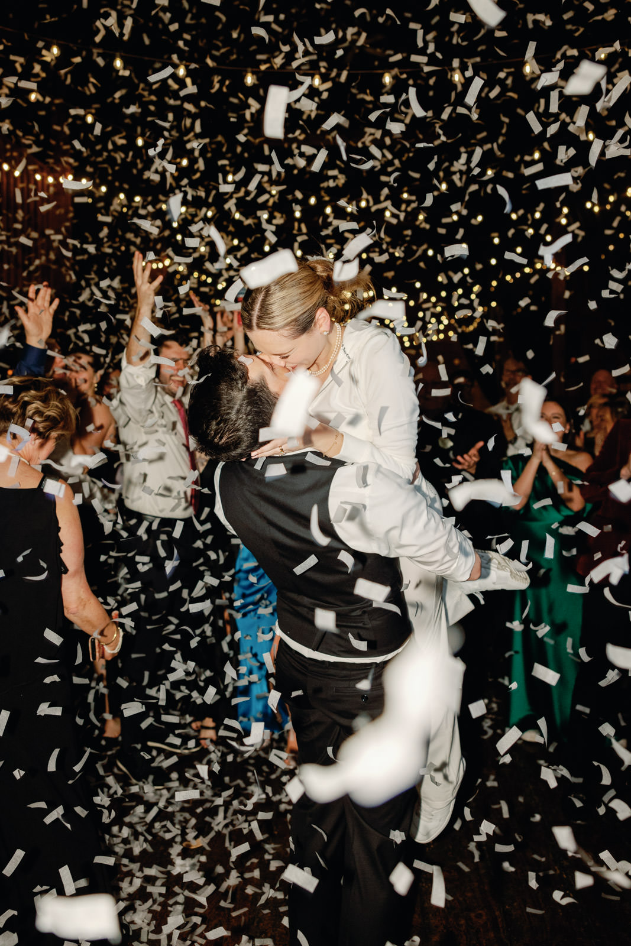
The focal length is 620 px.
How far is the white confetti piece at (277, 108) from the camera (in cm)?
295.7
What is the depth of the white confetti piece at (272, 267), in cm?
202.0
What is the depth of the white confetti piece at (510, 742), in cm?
335.0
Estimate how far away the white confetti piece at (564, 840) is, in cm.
265.4
